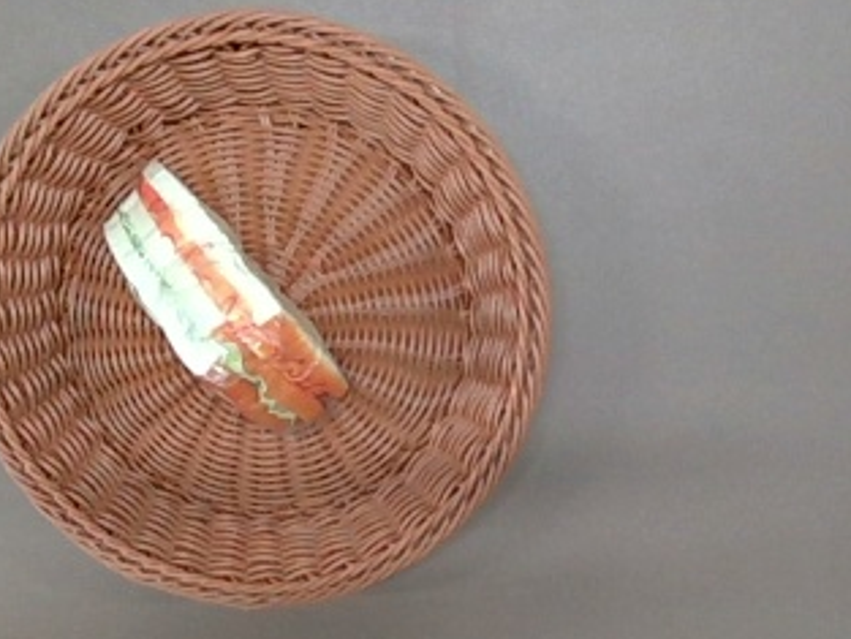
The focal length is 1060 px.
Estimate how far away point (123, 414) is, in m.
0.574
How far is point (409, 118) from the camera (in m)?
0.514
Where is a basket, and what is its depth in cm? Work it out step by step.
Pixel: (74, 469)
Edges: (254, 14), (254, 605)
Apparent size = 605 - 14 = 591 px
Real size ≈ 28.9 cm
Depth = focal length * real size / apparent size = 1060 * 28.9 / 591 = 51.8 cm
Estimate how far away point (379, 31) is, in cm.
54.4
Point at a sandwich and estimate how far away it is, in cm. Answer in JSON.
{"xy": [218, 300], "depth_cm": 46.3}
